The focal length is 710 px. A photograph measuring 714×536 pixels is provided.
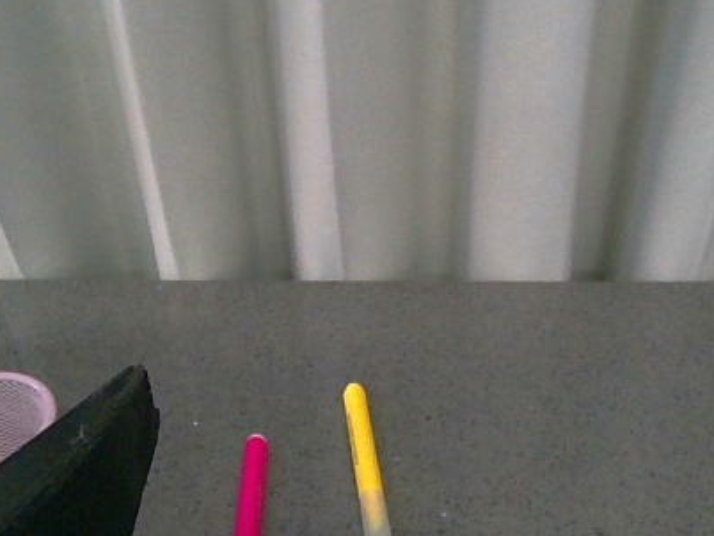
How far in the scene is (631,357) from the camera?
0.548m

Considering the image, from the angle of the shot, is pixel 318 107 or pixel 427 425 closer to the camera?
pixel 427 425

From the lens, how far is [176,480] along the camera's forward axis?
465 mm

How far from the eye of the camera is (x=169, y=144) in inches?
23.28

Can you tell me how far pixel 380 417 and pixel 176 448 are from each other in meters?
0.141

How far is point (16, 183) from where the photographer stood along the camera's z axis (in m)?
0.629

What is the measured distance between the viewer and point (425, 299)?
623mm

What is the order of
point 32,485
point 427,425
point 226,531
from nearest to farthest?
point 32,485, point 226,531, point 427,425

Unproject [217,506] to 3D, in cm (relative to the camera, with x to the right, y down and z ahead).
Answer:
(-8.6, 14.7, 44.6)

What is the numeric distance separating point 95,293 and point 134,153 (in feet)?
0.445

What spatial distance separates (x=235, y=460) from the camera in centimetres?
47.7

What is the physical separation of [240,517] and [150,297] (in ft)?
0.897

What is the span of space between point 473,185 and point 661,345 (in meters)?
0.204

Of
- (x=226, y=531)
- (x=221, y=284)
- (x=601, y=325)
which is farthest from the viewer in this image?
(x=221, y=284)

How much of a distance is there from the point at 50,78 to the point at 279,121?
0.202 metres

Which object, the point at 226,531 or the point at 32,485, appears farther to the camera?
the point at 226,531

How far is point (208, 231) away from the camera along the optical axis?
65.3 centimetres

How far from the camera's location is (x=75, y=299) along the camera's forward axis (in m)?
0.642

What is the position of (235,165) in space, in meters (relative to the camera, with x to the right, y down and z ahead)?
(-0.108, -0.091, 0.631)

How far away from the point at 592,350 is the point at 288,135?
0.991ft

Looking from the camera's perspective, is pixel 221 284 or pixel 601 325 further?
pixel 221 284

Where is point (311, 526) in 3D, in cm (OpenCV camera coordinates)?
(-2.7, 15.4, 43.1)

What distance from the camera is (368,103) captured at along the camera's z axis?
56.4 cm
